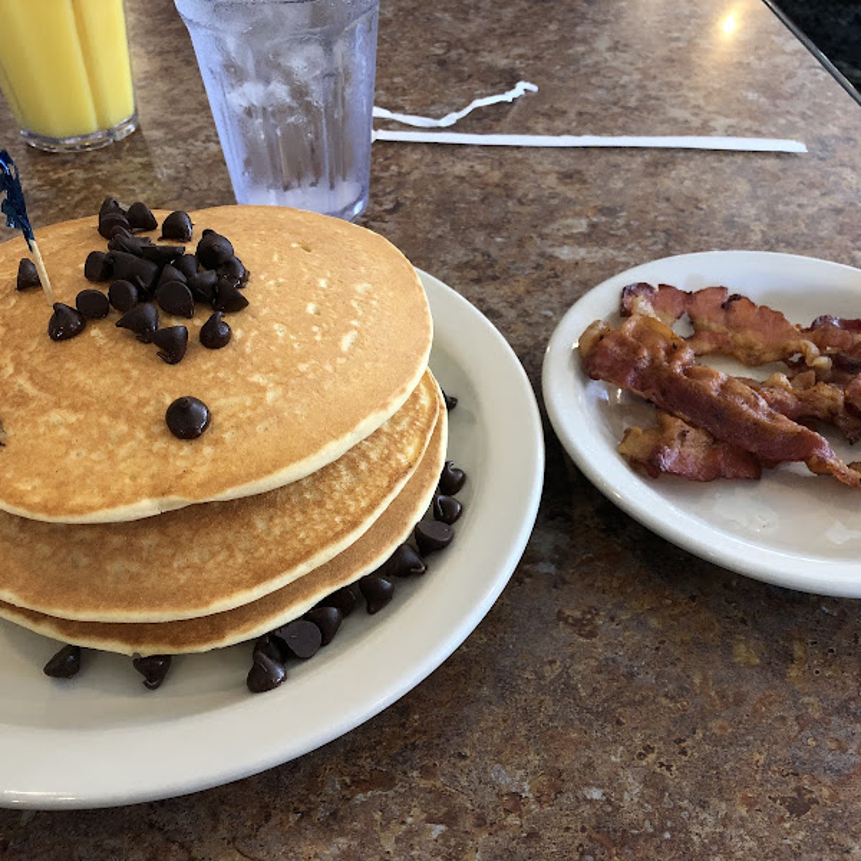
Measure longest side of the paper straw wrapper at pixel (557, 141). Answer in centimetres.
19.1 centimetres.
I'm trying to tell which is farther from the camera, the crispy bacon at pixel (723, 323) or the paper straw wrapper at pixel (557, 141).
The paper straw wrapper.
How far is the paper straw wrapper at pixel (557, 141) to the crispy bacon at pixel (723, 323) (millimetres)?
160 millimetres.
